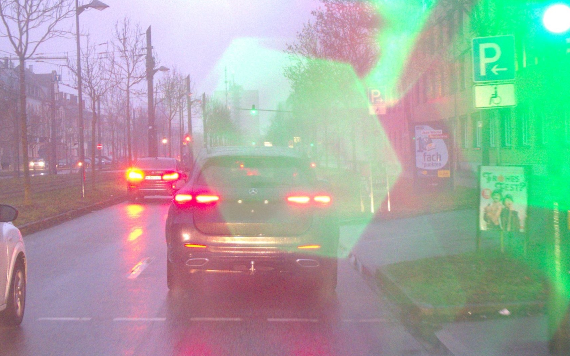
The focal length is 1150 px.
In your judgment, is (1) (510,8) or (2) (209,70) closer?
(2) (209,70)

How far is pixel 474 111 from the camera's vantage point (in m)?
15.3

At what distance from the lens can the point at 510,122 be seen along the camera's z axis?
1524cm

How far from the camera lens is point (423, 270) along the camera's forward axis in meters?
13.5

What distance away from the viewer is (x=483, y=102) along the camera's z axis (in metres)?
15.3

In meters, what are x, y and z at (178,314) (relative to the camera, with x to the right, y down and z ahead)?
(-1.06, 1.35, 11.43)

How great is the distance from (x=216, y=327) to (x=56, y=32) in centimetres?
2046

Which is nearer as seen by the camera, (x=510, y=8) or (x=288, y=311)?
(x=288, y=311)

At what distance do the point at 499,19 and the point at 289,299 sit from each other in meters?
5.60

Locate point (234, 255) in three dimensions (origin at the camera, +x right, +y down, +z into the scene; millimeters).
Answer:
(-506, 774, 11523)

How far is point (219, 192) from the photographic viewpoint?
11550 mm

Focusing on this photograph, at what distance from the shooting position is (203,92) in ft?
37.8

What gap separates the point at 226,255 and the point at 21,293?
7.78 ft

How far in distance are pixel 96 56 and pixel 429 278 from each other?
31787 millimetres

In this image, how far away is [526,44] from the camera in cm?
1512

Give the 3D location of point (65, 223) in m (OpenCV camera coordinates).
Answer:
(-4.85, 1.01, 25.34)

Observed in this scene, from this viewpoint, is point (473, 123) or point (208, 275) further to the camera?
point (473, 123)

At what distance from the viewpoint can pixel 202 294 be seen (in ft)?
37.5

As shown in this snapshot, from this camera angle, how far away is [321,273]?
11.4m

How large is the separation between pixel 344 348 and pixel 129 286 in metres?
2.22

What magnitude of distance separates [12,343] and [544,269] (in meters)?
6.75
